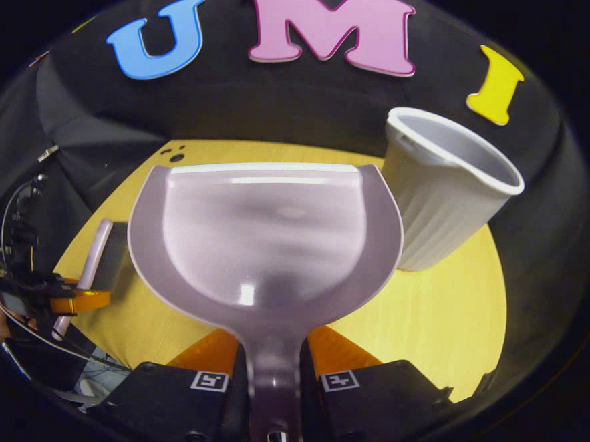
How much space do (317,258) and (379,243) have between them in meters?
0.051

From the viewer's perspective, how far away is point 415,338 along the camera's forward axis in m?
0.271

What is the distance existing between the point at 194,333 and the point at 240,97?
566mm

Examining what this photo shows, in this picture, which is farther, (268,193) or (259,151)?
(259,151)

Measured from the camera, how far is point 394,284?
34.5 centimetres

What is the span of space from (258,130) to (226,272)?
49.0cm

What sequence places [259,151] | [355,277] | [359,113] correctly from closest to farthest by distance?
[355,277] < [359,113] < [259,151]

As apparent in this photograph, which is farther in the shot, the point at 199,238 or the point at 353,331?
the point at 353,331

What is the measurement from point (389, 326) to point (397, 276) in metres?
0.105

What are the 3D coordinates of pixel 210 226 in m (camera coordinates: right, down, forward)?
(-0.071, 0.005, 0.170)

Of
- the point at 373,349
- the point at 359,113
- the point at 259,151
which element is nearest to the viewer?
the point at 373,349

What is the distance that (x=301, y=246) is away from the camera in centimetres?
16.9

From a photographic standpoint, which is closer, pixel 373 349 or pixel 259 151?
pixel 373 349

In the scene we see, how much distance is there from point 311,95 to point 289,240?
40.1 centimetres

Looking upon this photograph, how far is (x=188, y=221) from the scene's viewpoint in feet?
0.553

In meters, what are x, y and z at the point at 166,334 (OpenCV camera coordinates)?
(-0.212, 0.220, 0.264)

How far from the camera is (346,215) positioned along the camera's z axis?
0.594ft

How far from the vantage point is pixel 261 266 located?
16.0 centimetres

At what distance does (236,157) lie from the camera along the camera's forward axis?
0.576 metres

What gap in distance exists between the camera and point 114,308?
0.893ft

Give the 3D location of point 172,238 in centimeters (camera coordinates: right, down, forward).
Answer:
(-10.4, 1.7, 15.9)

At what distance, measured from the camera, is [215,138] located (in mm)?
574

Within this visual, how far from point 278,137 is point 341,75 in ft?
0.876
